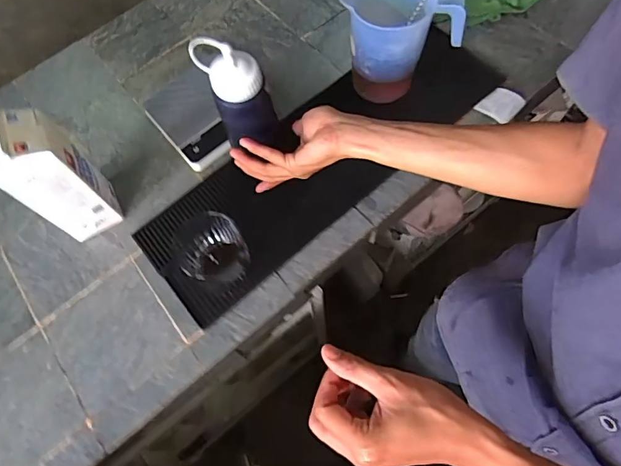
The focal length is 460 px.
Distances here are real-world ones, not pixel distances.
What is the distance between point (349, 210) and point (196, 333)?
0.270 m

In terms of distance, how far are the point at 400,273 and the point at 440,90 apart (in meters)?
0.789

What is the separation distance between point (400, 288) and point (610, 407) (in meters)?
1.111

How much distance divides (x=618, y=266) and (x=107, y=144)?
67.7cm

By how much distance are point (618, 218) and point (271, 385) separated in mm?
1105

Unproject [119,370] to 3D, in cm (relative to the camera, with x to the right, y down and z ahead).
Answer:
(-25.0, 17.7, 59.6)

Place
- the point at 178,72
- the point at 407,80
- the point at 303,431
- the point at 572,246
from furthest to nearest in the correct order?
1. the point at 303,431
2. the point at 178,72
3. the point at 407,80
4. the point at 572,246

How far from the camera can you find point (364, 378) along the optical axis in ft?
1.317

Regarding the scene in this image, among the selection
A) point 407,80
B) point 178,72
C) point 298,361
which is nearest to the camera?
point 407,80

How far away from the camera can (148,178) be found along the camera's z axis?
2.224 ft

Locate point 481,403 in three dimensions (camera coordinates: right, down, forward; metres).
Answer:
(0.203, 0.202, 0.592)

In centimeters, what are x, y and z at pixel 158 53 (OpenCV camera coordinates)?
(-27.8, -32.6, 78.1)

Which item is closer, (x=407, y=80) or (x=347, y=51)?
(x=407, y=80)

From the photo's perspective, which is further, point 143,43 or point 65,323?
point 143,43

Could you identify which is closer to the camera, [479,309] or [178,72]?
[479,309]

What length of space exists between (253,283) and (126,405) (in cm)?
21.7

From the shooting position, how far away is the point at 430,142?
0.504 metres

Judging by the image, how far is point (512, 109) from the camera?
70.9cm

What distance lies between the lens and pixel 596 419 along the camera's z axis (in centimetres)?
39.3

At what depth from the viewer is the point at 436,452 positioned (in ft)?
1.259

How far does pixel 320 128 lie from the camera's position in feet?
1.777

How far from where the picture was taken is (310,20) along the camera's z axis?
780 mm

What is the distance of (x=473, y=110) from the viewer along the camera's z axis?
704mm
